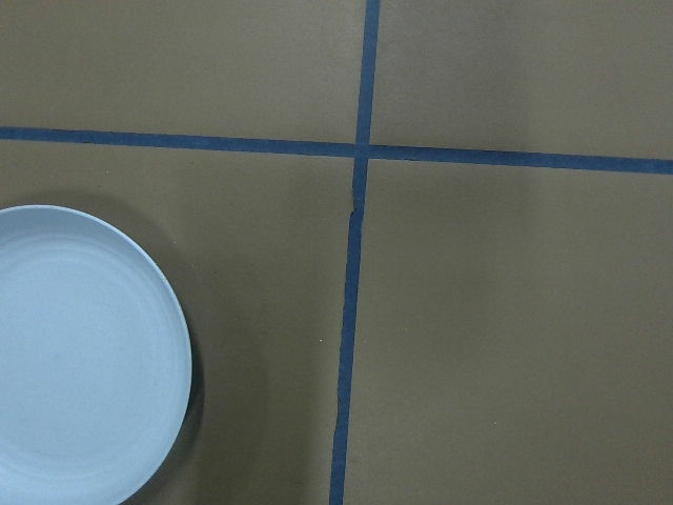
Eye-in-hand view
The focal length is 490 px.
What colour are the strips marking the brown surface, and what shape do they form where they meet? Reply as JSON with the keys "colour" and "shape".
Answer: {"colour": "blue", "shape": "cross"}
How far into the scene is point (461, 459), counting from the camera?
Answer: 13.9 in
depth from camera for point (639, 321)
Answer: 13.6 in
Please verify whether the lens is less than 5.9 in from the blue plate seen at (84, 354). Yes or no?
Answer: no
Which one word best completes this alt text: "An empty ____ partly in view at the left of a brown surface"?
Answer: Plate
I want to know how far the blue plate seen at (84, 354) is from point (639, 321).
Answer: 16.2 in
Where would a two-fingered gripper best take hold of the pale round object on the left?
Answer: By its rim
